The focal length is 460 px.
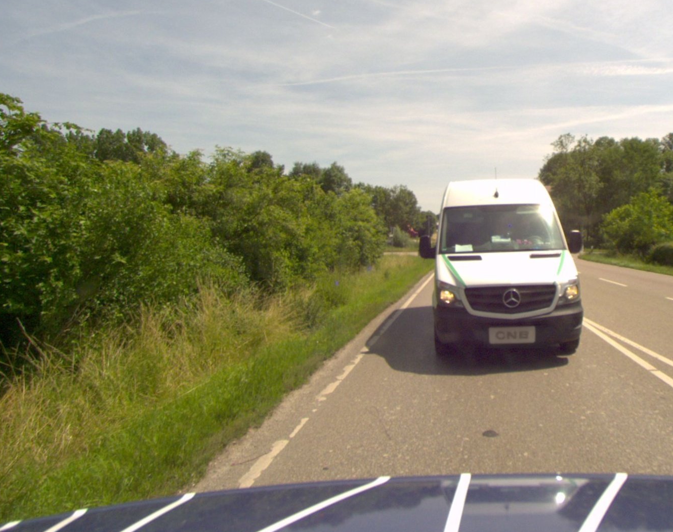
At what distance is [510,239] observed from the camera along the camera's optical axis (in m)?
7.62

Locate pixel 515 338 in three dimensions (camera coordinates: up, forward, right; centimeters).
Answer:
(-92, 542, 224)

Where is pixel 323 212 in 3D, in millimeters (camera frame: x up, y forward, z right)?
(2112, 18853, -255)

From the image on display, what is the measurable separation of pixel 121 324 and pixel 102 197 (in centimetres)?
172

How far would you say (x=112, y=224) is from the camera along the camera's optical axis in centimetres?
606

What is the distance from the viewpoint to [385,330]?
888 centimetres

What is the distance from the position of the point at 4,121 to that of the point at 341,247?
14.4 meters

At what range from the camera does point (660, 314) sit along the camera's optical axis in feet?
27.3

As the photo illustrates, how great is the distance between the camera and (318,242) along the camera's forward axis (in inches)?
647

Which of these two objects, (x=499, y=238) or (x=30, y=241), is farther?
(x=499, y=238)

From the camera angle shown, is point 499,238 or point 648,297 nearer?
point 499,238

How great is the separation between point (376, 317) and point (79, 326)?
5025 mm

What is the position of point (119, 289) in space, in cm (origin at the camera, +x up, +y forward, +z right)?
(-26, 652, -243)

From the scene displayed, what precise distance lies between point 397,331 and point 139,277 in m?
4.24

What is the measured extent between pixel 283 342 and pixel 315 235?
7817 mm

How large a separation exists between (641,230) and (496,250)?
29.8 meters

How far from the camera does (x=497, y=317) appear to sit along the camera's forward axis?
211 inches

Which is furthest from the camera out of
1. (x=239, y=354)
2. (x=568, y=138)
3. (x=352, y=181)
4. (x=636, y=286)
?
(x=352, y=181)

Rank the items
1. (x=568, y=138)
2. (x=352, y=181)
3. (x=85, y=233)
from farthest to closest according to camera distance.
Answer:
(x=352, y=181)
(x=568, y=138)
(x=85, y=233)

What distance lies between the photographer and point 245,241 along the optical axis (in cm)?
1357

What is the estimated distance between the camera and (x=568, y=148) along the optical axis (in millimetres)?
57772

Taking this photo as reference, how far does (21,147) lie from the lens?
6166 millimetres
